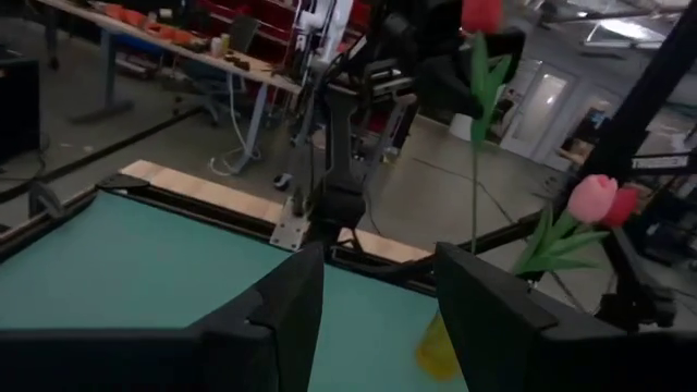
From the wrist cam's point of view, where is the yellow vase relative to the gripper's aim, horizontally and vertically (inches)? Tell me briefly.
About 4.2 inches to the right and 12.3 inches down.
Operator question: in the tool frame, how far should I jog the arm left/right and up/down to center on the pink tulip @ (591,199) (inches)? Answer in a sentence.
To line the gripper up with the pink tulip @ (591,199) in its own frame, it should move 8.6 inches to the right and 2.3 inches down.
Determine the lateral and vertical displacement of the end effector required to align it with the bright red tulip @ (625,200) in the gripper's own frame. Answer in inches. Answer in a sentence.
To center the bright red tulip @ (625,200) on the tool axis, the gripper moves 10.7 inches to the right and 2.7 inches down.
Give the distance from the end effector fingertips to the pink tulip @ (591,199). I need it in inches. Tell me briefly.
Something like 12.4 inches.
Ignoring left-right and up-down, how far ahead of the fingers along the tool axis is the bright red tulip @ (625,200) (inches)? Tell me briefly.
9.5 inches or so.
